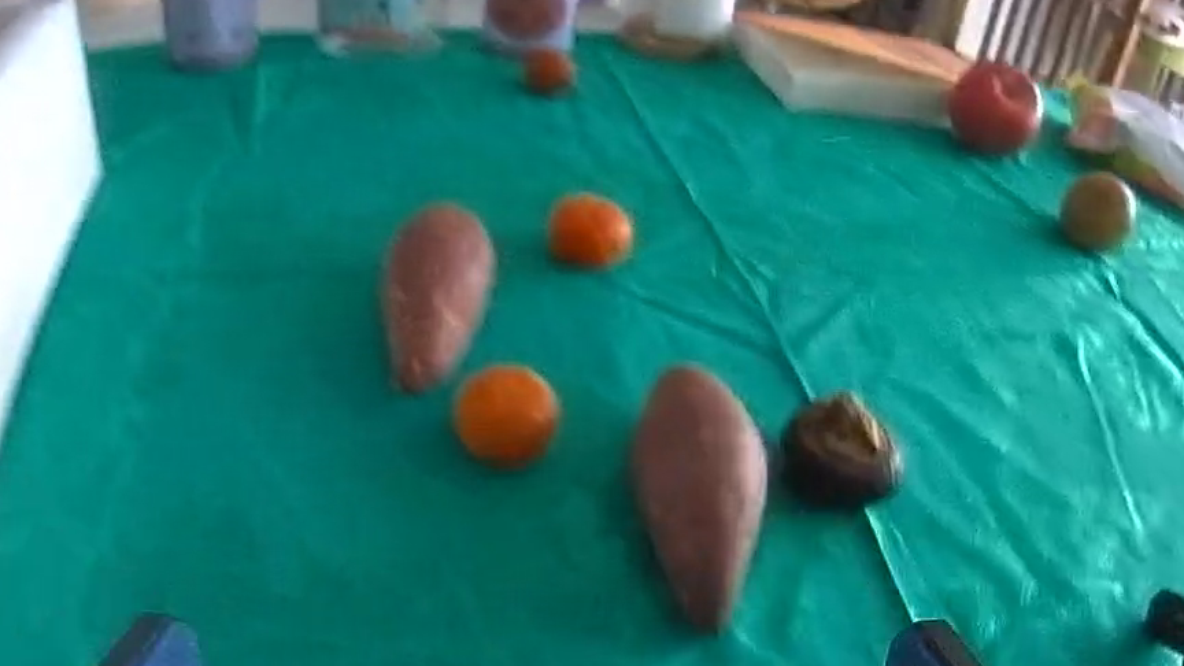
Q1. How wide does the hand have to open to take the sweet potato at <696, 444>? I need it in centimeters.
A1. 3.6 cm or so.

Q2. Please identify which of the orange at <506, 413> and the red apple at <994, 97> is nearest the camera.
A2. Going with the orange.

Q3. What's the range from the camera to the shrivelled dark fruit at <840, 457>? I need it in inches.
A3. Approximately 9.8 in.

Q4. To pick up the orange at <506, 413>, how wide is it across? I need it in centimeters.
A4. The orange at <506, 413>: about 3.2 cm.

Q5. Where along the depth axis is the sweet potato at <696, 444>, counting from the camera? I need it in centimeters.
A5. The sweet potato at <696, 444> sits about 23.2 cm away.

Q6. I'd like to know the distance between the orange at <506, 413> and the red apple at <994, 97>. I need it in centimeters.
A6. roughly 42.9 cm

